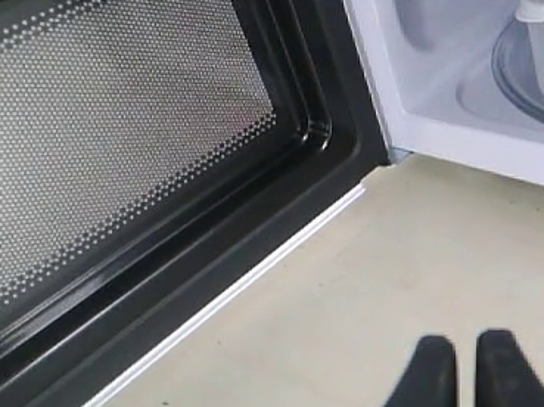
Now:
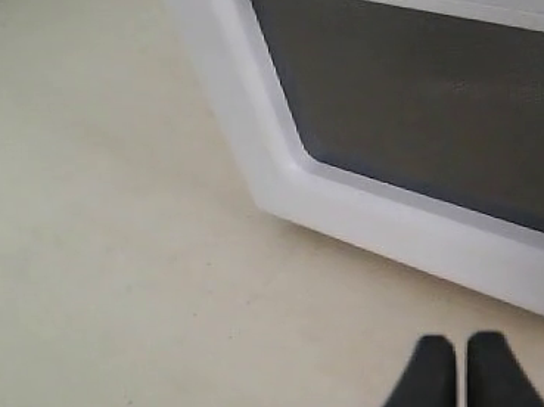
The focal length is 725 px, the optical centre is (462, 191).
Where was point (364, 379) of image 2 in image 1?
[460, 324]
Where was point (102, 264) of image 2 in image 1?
hidden
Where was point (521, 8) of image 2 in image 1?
out of view
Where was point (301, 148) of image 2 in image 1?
[401, 91]
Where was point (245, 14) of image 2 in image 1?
out of view
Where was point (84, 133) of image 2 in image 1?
hidden
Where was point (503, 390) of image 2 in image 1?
on the gripper
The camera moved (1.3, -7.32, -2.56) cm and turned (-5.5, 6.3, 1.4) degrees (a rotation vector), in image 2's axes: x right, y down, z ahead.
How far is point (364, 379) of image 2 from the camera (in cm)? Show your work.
In image 1: (460, 324)
Lens distortion: small
With the camera's turn undone = (460, 324) rotated by (5.5, -6.3, -1.4) degrees = (383, 255)
Disparity in y = 255 − 379 = -124 px
Pixels from centre = 255 − 191 = 64 px
Depth = (focal length × move down − pixels from centre × move ahead) / disparity = (725 × (-7.32) − 64 × (-2.56)) / (-124) = (-5307 − (-163.84)) / (-124) = -5143.16 / (-124) = 41.5 cm
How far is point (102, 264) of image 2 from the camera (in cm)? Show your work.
In image 1: hidden, so can't triangulate
Depth by eye ≈ 51.5 cm
